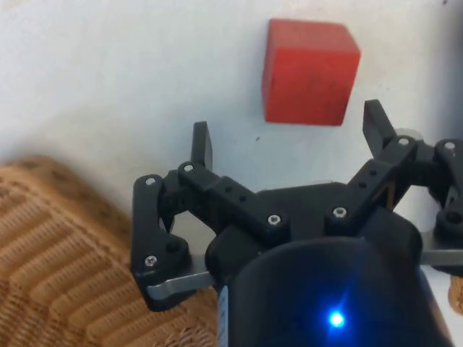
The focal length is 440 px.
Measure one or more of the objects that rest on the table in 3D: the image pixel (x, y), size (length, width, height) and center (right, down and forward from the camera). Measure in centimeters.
- red cube: [310, 70]; [5.0, 4.9, 5.2]; [4.5, -6.5, 27.9] cm

